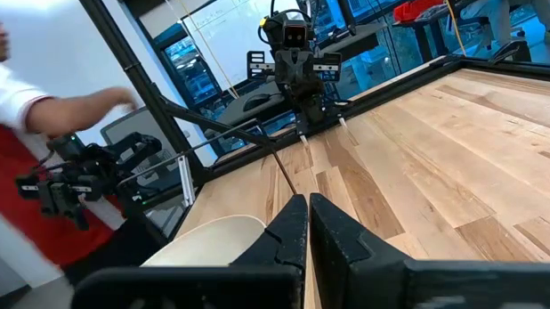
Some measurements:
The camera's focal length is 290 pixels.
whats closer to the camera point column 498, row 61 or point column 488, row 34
point column 498, row 61
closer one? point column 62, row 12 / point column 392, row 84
point column 392, row 84
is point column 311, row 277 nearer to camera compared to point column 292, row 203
no
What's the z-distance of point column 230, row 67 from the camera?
3083 mm
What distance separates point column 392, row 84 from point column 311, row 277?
600 mm
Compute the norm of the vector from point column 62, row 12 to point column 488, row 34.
3895 mm
